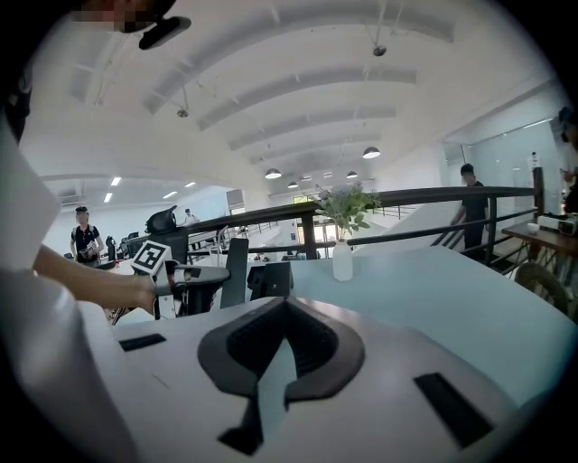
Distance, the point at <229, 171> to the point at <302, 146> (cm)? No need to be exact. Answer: 317 centimeters.
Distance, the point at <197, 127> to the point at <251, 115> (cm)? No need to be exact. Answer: 165 centimeters.
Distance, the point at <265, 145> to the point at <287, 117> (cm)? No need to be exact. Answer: 152 centimeters.
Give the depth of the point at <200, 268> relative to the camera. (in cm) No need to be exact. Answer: 23 centimeters.
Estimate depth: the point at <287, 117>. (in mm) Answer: 3487 millimeters.
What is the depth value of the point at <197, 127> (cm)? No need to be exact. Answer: 300 centimeters.
